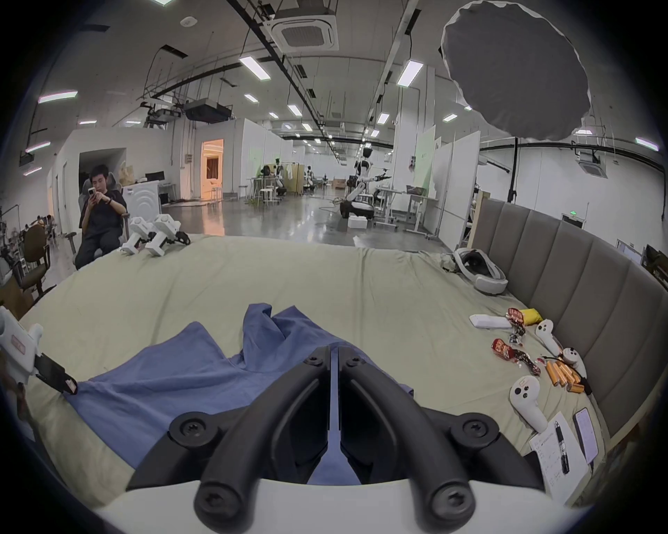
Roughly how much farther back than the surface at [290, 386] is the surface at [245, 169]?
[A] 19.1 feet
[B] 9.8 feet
[A]
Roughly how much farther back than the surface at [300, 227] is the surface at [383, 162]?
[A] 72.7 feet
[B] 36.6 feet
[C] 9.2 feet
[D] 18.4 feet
[C]
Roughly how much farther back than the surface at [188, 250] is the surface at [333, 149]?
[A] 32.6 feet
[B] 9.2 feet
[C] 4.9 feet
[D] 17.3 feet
[D]
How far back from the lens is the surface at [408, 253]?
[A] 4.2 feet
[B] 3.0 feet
[B]
